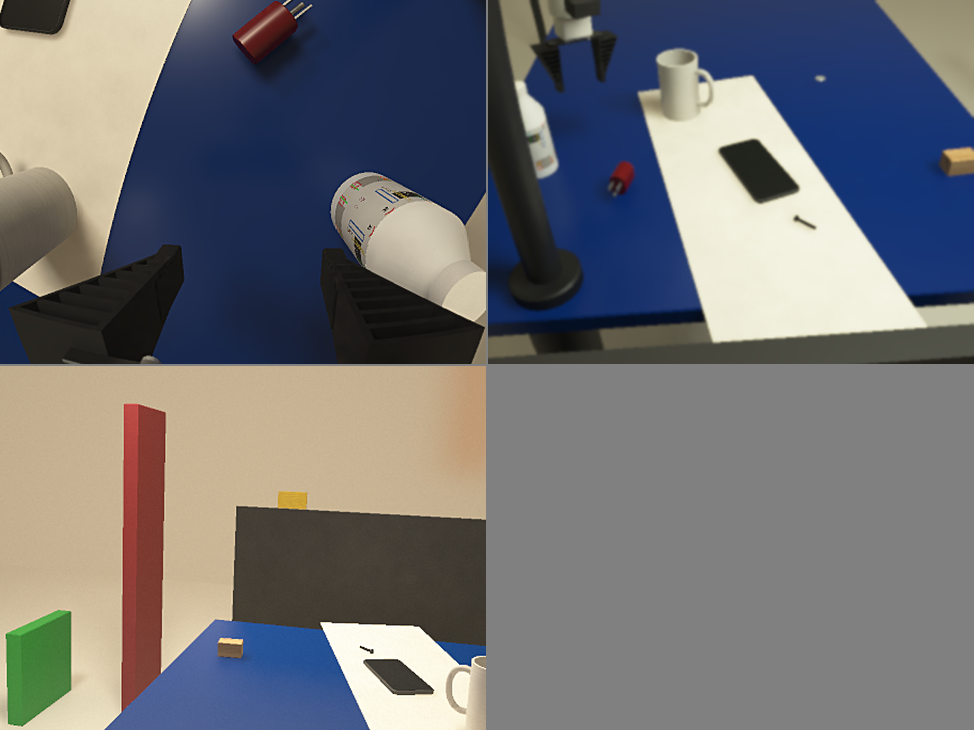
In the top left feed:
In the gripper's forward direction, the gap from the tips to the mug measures 2.4 cm.
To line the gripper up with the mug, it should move 16.0 cm left and 0.4 cm up.
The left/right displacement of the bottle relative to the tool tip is 7.8 cm right.
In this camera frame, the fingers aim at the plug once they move up.
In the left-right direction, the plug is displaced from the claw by 0.6 cm right.
